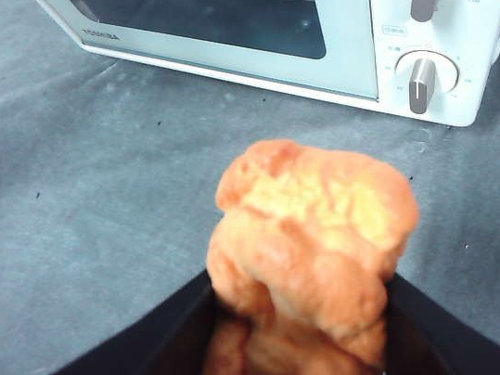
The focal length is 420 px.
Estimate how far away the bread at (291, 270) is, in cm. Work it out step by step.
Real span ≈ 4.4 cm
Opposite edges: (208, 255), (384, 288)
Span in the image = √((384 − 208)² + (288 − 255)²) = 179 px
Distance from the camera = focal length × real span / span in the image = 420 × 4.4 / 179 = 10.3 cm
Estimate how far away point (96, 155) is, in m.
0.385
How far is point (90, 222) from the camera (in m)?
0.352
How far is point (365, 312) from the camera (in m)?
0.093
